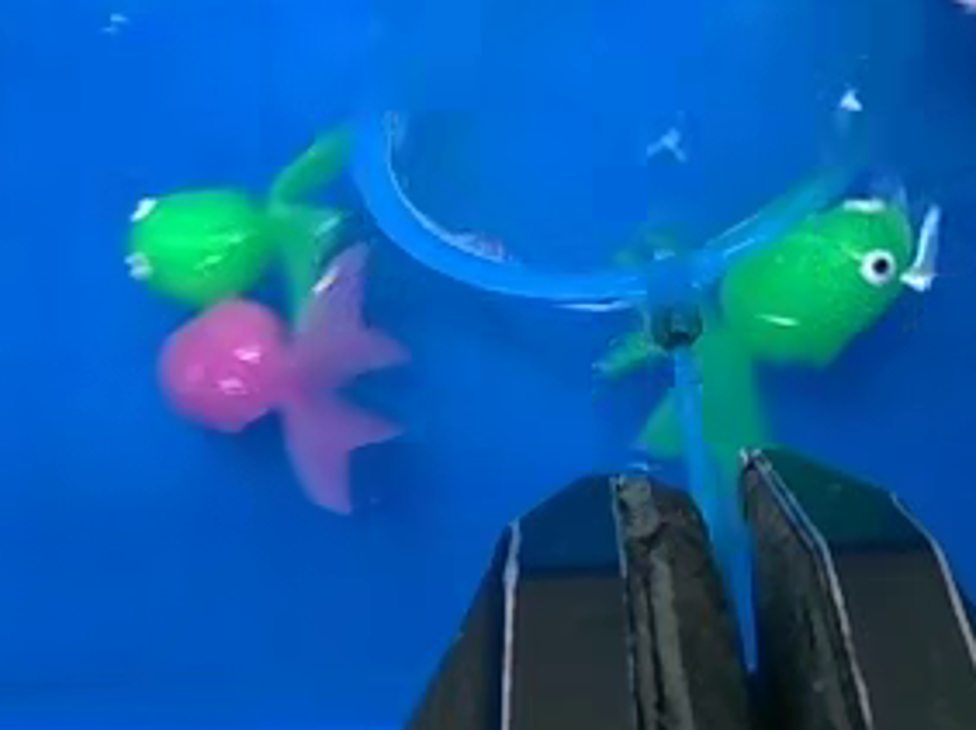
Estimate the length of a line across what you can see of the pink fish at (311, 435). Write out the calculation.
Real span: about 3.1 cm
Edges: (257, 303), (343, 511)
Apparent span = sqrt((343 - 257)^2 + (511 - 303)^2) = 225 px
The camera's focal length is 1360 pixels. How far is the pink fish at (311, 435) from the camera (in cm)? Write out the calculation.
Distance from the camera = focal length * real span / apparent span = 1360 * 3.1 / 225 = 18.7 cm
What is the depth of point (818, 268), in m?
0.14
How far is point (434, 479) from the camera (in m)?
0.17
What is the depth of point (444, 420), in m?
0.17
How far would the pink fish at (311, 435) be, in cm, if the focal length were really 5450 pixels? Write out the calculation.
Distance from the camera = focal length * real span / apparent span = 5450 * 3.1 / 225 = 75.1 cm
